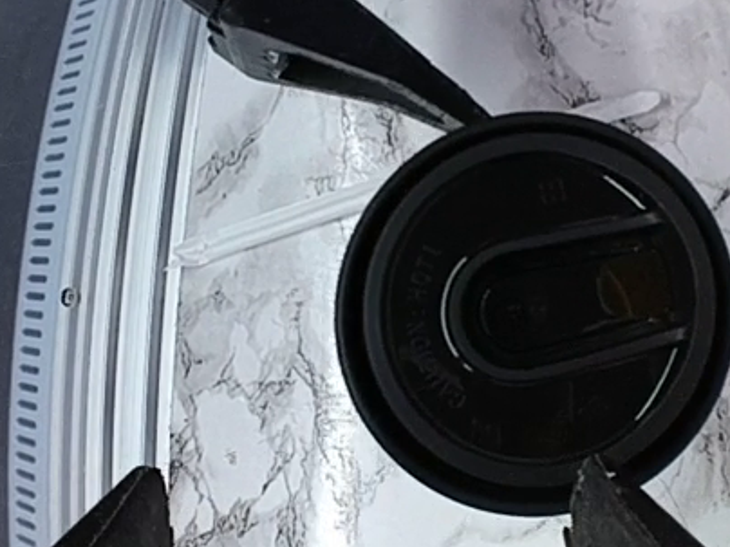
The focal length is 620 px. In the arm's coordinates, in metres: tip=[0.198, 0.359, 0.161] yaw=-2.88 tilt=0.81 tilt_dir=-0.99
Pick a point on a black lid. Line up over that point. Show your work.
Black lid: pixel (537, 300)
Spot straight below the gripper: (411, 478)
Gap right in the image ≈ 0.027 m
Gap up in the image ≈ 0.036 m
Image right, in the arm's axes = (cos(yaw), sin(yaw)) = (cos(-2.88), sin(-2.88)) = (-0.966, -0.259)
Image up, in the arm's axes = (-sin(yaw), cos(yaw)) = (0.259, -0.966)
Move = gap right × image right + gap up × image up = 0.027 × (-0.966, -0.259) + 0.036 × (0.259, -0.966) = (-0.017, -0.042) m
New position = tip + move = (0.198, 0.359) + (-0.017, -0.042) = (0.181, 0.317) m
Distance to move = √((-0.017)² + (-0.042)²) = 0.045 m
Lined up before moving (within 0.02 m)? 0.045 ≥ 0.02, so no
